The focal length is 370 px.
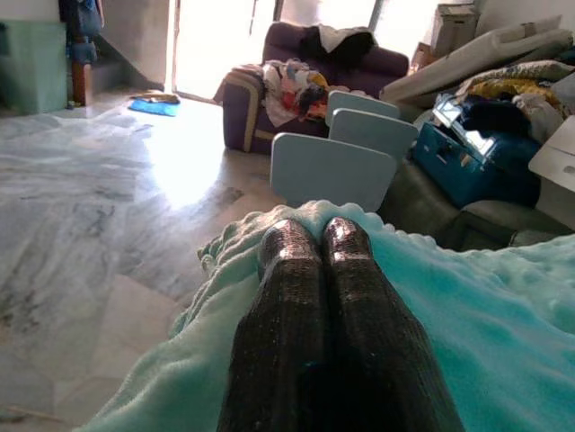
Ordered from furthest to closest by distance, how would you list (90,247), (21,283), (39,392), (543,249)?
(90,247) → (21,283) → (39,392) → (543,249)

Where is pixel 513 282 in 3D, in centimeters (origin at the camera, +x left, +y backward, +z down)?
(-9.5, -15.8, 2.7)

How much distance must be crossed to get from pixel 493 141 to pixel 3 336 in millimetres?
1584

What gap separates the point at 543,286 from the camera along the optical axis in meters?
0.16

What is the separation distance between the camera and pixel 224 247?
141 millimetres

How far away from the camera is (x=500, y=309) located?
0.384 ft

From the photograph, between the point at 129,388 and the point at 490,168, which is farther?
the point at 490,168

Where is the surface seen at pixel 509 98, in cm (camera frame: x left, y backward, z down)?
(-83.1, -139.5, -46.0)

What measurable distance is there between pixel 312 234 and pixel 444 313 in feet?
0.15

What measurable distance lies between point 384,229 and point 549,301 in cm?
8.1

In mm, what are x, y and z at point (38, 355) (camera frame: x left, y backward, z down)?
(686, -982, 369)

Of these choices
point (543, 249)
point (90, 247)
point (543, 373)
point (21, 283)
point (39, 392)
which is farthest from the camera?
point (90, 247)

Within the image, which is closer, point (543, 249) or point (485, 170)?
point (543, 249)

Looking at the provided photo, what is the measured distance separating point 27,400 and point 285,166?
0.87m

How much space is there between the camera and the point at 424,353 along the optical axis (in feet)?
0.19

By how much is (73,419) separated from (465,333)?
107.4 centimetres

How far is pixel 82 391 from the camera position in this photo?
93.4 cm

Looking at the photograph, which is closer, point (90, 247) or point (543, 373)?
point (543, 373)

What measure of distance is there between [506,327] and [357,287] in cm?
7.1

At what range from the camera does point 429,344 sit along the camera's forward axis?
63 mm

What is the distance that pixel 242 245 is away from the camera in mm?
122

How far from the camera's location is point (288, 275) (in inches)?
2.72

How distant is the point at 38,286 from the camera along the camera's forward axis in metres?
1.17
